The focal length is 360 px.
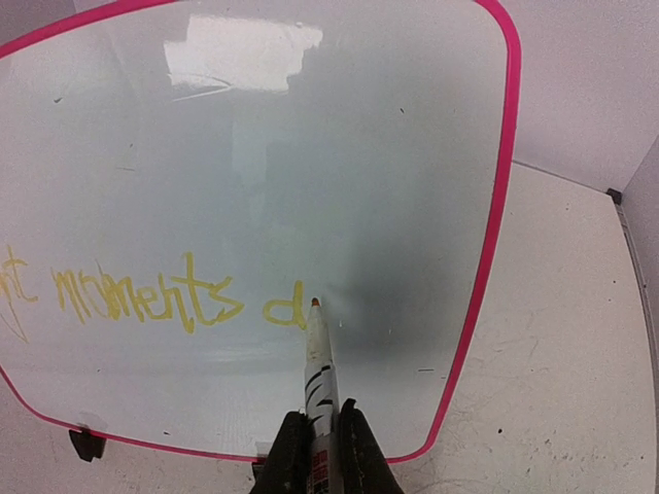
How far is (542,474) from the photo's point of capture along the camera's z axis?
22.4cm

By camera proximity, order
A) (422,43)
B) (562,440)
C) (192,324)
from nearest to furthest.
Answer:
(422,43) < (192,324) < (562,440)

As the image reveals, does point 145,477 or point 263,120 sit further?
point 145,477

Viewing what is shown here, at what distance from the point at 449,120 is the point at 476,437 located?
0.26 m

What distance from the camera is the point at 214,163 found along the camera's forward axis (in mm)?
139

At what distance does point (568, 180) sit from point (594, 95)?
0.15m

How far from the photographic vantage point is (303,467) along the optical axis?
0.243 ft

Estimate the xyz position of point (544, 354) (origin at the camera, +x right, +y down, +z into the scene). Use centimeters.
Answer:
(22.2, 10.6, 29.6)

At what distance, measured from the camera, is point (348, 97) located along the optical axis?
0.421 feet

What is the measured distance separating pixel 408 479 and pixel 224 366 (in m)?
0.17

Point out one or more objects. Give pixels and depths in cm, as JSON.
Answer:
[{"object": "white marker", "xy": [320, 360], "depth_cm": 11.2}]

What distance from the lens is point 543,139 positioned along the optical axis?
1.535ft

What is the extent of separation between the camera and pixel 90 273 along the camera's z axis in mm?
162

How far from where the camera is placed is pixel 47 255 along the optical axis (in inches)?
6.18

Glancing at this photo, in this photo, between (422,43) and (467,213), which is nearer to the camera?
(422,43)

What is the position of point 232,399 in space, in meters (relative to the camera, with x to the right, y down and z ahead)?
(-0.056, 0.095, 0.203)

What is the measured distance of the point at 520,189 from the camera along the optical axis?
0.45m

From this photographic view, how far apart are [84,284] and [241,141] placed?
12.0cm
